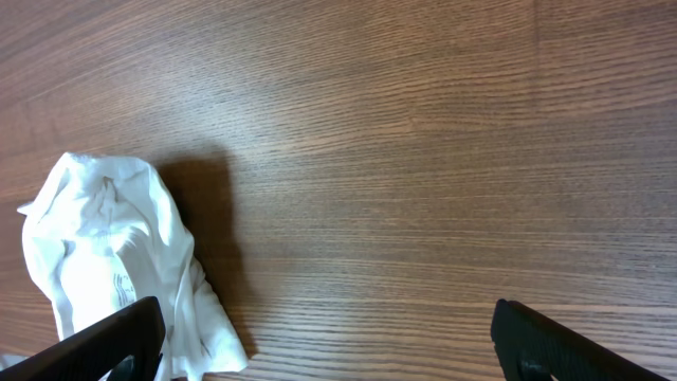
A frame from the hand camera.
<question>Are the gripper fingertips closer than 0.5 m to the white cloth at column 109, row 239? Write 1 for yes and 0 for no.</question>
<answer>1</answer>
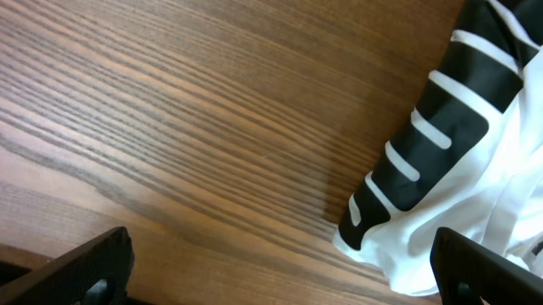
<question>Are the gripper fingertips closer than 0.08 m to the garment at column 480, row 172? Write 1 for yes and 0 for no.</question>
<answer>0</answer>
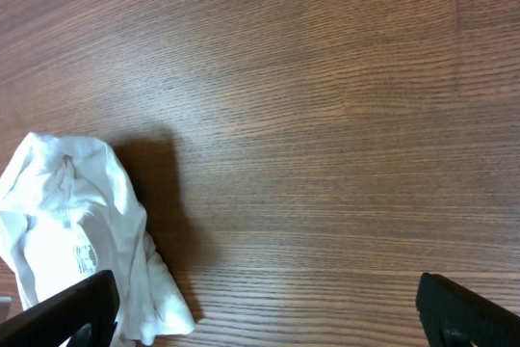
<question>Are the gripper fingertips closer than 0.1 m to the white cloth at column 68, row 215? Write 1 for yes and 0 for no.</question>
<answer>0</answer>
